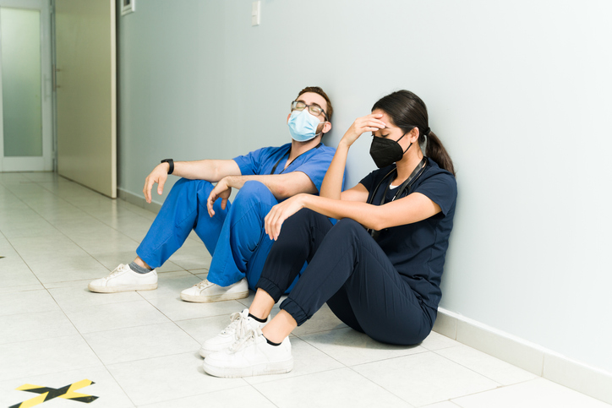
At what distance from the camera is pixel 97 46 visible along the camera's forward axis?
546cm

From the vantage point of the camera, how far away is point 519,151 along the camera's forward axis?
5.76 feet

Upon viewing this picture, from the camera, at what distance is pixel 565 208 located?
1.63m

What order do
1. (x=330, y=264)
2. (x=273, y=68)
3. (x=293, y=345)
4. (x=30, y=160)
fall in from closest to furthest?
(x=330, y=264) < (x=293, y=345) < (x=273, y=68) < (x=30, y=160)

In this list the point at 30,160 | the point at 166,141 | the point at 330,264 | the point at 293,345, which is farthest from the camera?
the point at 30,160

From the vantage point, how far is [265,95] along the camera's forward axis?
3082 millimetres

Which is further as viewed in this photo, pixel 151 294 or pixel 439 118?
pixel 151 294

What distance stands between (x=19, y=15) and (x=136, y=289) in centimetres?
610

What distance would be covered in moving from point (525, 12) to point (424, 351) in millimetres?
1130

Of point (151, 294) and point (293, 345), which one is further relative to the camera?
point (151, 294)

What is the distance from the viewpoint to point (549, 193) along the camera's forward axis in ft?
5.48

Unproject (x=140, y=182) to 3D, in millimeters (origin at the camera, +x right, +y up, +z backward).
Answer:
(-1441, 192, -4918)

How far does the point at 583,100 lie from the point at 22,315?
203 centimetres

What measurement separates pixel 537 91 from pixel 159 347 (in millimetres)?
1434

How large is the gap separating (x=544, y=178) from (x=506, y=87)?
32 cm

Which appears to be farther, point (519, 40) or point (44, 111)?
point (44, 111)

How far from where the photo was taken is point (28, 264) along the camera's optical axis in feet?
9.30

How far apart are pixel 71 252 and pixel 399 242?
2.05m

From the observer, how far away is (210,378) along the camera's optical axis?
1627mm

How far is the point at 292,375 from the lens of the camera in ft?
5.49

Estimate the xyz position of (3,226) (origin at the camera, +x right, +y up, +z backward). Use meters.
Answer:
(-2.01, -0.15, -3.76)

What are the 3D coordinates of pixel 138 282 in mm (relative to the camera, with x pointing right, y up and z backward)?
(-733, -343, -2463)

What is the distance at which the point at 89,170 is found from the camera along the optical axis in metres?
5.91
